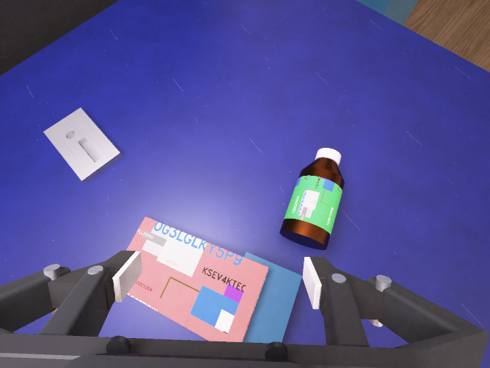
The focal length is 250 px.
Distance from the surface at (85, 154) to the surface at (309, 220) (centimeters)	30.5cm
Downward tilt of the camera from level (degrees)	70 deg
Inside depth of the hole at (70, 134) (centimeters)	0.9cm
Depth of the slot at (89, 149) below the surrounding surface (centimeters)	0.9cm
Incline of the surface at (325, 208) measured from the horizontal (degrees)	20 deg
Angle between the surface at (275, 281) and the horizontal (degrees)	0 deg
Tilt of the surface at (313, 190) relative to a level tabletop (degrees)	19 deg
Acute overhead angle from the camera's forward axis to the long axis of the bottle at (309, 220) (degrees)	21 deg
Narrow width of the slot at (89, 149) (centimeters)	1.1cm
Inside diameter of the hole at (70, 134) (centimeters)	1.2cm
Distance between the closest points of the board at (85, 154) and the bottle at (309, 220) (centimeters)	23.6cm
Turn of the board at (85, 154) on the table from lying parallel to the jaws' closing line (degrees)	44 deg
